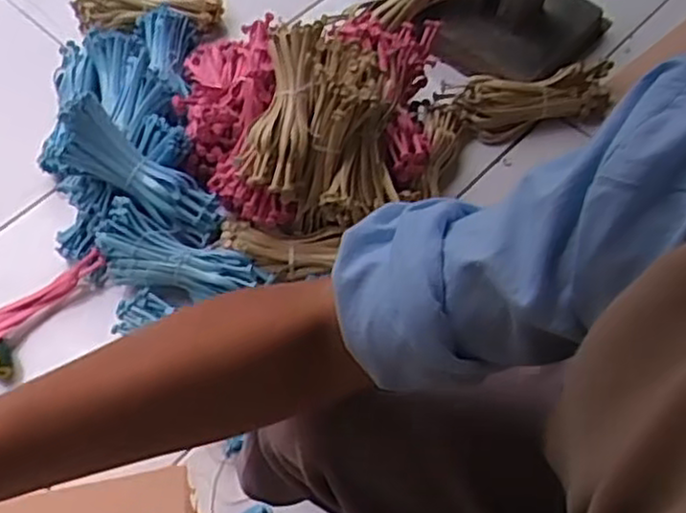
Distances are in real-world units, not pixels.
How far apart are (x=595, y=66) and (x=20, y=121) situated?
989 mm

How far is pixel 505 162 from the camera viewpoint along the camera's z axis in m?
0.95

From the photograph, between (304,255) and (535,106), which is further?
(535,106)

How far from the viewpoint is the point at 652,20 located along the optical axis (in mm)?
1026

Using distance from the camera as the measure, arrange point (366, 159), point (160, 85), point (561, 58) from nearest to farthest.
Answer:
1. point (366, 159)
2. point (160, 85)
3. point (561, 58)

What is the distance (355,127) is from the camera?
806mm

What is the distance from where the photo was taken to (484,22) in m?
0.99

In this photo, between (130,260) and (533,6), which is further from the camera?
(533,6)

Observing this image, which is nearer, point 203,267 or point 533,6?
point 203,267

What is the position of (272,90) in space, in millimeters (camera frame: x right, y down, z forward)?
(-83, -195, 855)

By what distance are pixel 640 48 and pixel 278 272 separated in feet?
1.95

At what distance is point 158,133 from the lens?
0.88 metres

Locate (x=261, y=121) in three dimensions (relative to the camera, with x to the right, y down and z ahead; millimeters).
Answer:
(-92, -151, 813)

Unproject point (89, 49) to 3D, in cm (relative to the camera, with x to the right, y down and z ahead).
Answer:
(-34.3, -28.1, 98.6)

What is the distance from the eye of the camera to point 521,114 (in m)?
0.95

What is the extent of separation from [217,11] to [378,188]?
41.1 centimetres

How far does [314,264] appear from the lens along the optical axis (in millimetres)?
852

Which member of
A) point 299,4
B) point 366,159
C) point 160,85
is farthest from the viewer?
point 299,4

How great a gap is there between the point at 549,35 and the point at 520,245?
82.4 cm

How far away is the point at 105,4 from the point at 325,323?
2.900ft

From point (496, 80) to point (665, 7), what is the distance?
0.30 m

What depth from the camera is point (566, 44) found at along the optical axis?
1012 millimetres

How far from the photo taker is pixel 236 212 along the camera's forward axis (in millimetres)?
913
